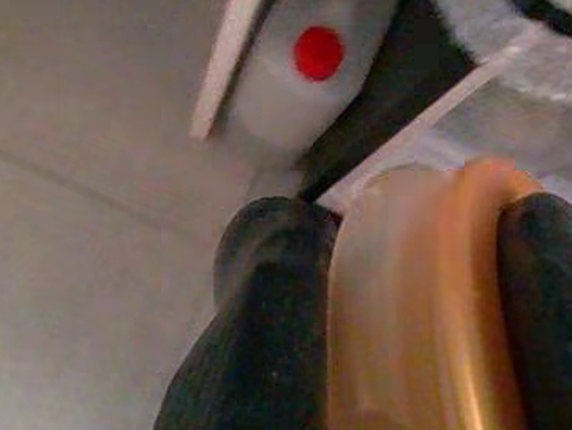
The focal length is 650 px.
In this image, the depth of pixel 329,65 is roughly 54.0 cm.
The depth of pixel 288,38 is 53.4 cm.
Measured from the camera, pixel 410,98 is 47.2 cm away.
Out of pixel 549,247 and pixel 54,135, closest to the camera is pixel 549,247.
